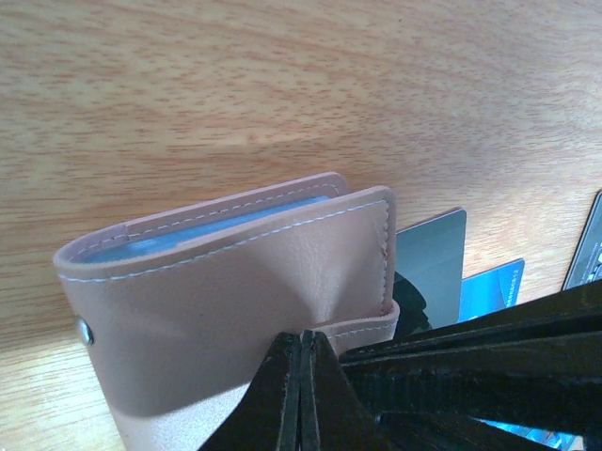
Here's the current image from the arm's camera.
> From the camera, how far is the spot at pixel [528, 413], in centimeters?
The depth is 6.2 centimeters.
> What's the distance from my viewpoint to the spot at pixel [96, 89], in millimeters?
72 millimeters from the camera.
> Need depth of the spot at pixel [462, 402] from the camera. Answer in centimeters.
The camera is 7.1 centimeters from the spot at pixel [462, 402].
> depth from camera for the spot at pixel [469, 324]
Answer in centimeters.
Looks like 9.0 centimeters.
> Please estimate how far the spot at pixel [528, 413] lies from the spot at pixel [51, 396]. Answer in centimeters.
Around 10.2 centimeters, point to point.
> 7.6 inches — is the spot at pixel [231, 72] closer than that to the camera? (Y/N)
Y
